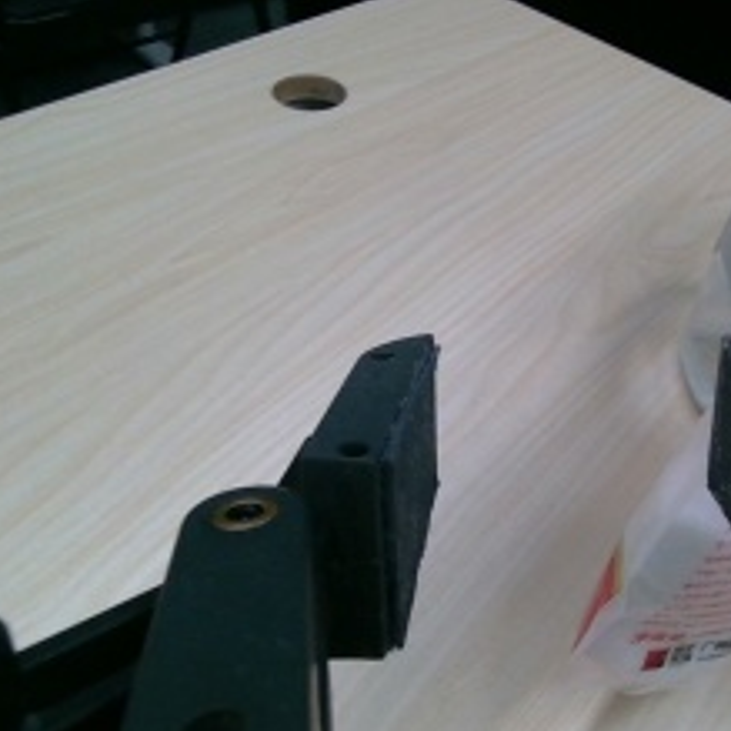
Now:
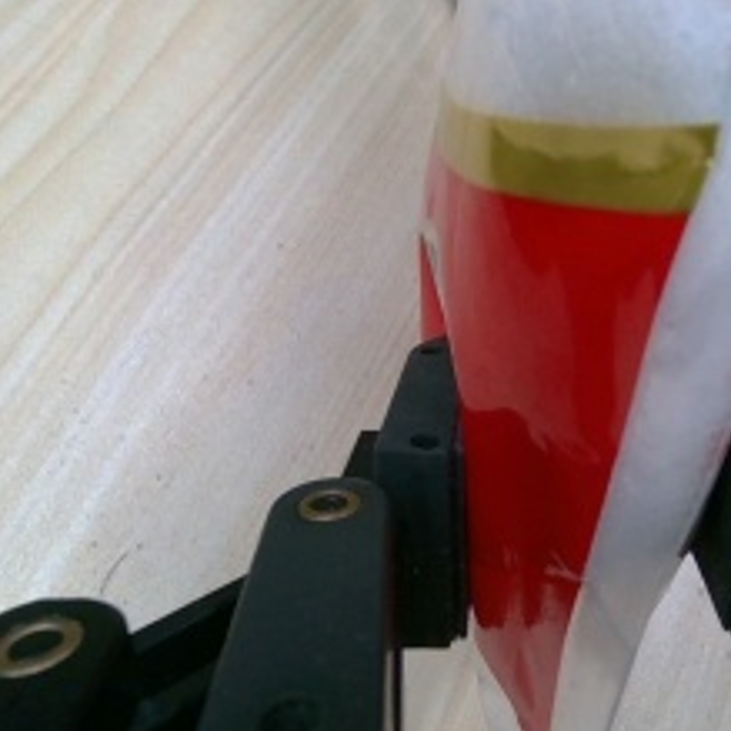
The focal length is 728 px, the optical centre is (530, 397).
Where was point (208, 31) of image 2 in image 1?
[538, 381]
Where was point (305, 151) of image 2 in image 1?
[584, 466]
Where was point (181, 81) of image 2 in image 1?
[520, 410]
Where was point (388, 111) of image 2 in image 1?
[637, 448]
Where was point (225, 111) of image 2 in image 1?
[541, 433]
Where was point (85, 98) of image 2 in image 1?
[467, 413]
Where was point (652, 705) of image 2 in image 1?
out of view
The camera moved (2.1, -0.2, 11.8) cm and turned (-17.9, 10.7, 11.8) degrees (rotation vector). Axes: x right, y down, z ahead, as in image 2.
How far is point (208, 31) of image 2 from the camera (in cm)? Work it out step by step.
Same point in image 1: (538, 381)
Lens distortion: small
With the camera's turn undone = (538, 381) rotated by (17.9, -10.7, -11.8) degrees = (368, 156)
Disparity in x = 368 - 208 = 160 px
Pixels from centre = 368 - 530 = -162 px
Depth = (focal length * move right - pixels from centre * move ahead) / disparity = (728 * 2.1 - (-162) * 11.8) / 160 = (1528.8 - (-1911.6)) / 160 = 3440.4 / 160 = 21.5 cm
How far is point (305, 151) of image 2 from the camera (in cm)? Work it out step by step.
Same point in image 1: (584, 466)
Lens distortion: small
With the camera's turn undone = (584, 466) rotated by (17.9, -10.7, -11.8) degrees = (436, 238)
Disparity in x = 436 - 305 = 131 px
Pixels from centre = 436 - 530 = -94 px
Depth = (focal length * move right - pixels from centre * move ahead) / disparity = (728 * 2.1 - (-94) * 11.8) / 131 = (1528.8 - (-1109.2)) / 131 = 2638 / 131 = 20.1 cm
